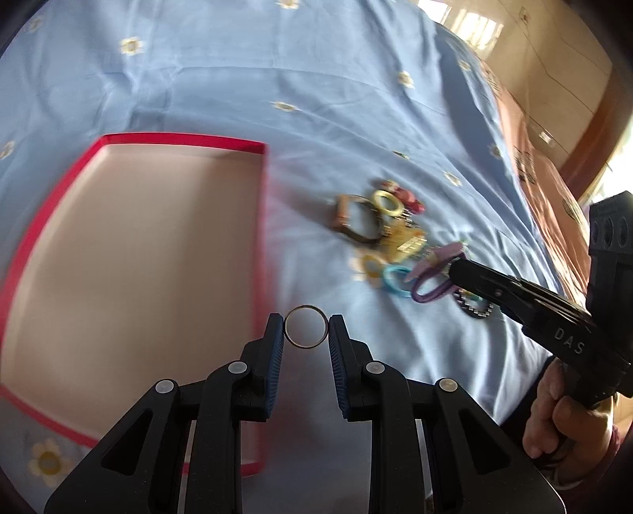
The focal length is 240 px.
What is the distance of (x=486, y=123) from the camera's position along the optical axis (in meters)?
0.46

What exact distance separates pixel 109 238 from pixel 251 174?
156 millimetres

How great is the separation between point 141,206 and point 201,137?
0.334 ft

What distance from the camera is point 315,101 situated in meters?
0.38

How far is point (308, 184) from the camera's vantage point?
0.26m

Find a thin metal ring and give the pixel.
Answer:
(306,327)

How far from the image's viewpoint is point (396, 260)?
0.721 ft

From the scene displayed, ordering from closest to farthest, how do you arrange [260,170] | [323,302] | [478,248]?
[323,302] < [260,170] < [478,248]

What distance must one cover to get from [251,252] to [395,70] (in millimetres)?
557

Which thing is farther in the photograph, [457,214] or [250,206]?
[457,214]

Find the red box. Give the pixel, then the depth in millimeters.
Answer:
(178, 139), 222 millimeters

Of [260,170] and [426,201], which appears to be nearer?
[260,170]

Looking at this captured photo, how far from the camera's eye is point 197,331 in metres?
0.14

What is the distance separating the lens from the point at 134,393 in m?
0.11

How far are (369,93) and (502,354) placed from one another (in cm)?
52.1

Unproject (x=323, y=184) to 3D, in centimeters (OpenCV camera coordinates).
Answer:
(2.0, -8.4, 26.4)

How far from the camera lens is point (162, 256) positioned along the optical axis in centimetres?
16.6

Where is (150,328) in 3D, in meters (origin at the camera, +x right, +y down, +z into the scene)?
(-0.103, 0.045, 0.134)

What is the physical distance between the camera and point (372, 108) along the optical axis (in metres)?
0.42
